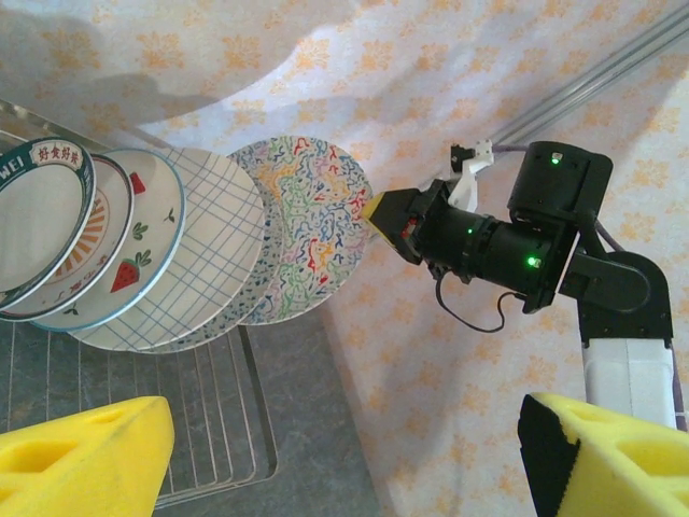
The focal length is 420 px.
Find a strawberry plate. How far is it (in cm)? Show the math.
Position in the image: (135, 249)
Opposite edges: (85, 329), (161, 156)
Apparent span = sqrt((161 - 85)^2 + (329 - 156)^2) = 189 px
Actual span: about 18.9 cm
Depth = focal length * actual span / apparent span = 420 * 18.9 / 189 = 42.0 cm
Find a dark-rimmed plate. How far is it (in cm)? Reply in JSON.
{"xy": [37, 215], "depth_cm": 38.5}
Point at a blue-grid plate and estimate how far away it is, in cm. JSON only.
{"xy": [210, 253], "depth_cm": 45.3}
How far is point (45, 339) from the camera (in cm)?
44.3
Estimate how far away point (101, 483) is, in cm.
7.1
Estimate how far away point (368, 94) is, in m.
0.651
